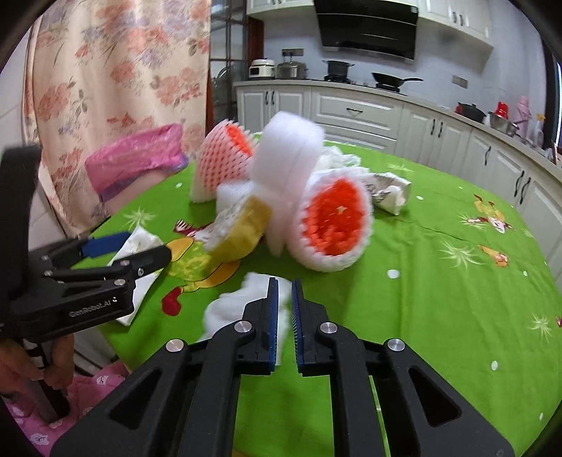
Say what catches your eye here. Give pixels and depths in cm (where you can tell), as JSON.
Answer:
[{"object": "cup", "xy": [140, 246]}, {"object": "crumpled white tissue", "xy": [228, 306], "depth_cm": 13.2}]

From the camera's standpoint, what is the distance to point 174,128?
1.206 ft

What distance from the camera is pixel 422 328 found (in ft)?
0.474

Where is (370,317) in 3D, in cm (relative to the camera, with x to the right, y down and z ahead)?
(7.3, 7.1, 15.9)

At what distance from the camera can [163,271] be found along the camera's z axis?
0.653 feet

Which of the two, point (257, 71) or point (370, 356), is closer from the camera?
point (370, 356)

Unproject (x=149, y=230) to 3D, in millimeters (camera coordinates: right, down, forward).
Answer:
(-179, -3, 251)

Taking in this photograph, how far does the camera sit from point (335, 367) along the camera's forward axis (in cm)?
5.9

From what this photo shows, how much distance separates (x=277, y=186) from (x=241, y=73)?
249.0 cm

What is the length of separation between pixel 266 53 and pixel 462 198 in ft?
8.374

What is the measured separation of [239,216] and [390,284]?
0.495ft

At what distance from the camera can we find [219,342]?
0.223 feet

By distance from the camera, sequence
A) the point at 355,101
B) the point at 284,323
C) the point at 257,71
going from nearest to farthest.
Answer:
the point at 284,323 → the point at 355,101 → the point at 257,71

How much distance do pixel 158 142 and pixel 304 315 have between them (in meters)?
0.398

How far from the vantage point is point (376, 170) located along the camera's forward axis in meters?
0.388

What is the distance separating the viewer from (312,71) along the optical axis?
5.850 ft

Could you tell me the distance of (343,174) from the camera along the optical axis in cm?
15.0

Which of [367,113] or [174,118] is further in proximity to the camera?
[367,113]
